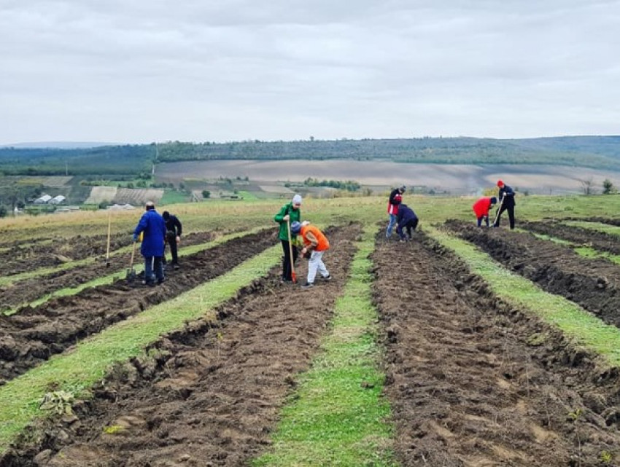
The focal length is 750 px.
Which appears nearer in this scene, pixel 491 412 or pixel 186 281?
pixel 491 412

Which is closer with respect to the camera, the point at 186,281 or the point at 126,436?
the point at 126,436

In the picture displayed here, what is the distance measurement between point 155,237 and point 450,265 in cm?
994

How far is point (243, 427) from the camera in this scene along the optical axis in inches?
365

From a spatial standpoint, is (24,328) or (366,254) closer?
(24,328)

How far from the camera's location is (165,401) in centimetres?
1095

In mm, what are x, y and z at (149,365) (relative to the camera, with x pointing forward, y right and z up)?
(12789, -2755, -2261)

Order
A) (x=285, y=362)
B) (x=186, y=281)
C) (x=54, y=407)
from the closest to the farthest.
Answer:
(x=54, y=407) → (x=285, y=362) → (x=186, y=281)

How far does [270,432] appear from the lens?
30.5 feet

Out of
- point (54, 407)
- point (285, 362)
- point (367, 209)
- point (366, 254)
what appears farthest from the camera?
point (367, 209)

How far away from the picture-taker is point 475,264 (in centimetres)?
2375

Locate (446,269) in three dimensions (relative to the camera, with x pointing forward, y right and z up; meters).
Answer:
(24.30, 4.43, -1.19)

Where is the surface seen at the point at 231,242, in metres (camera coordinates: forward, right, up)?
(33.81, -3.55, -0.40)

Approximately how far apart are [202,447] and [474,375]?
15.1 ft

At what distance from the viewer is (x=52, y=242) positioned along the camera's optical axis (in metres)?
39.7

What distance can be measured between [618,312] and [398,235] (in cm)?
1816

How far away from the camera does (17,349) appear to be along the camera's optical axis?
13805mm

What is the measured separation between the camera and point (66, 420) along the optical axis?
1006 cm

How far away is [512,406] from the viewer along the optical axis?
9.90 meters

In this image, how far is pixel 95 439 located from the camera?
9.41 meters

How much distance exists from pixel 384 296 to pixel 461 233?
18.4 meters

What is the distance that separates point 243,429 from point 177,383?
2.89 m

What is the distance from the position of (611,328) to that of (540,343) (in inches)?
58.4
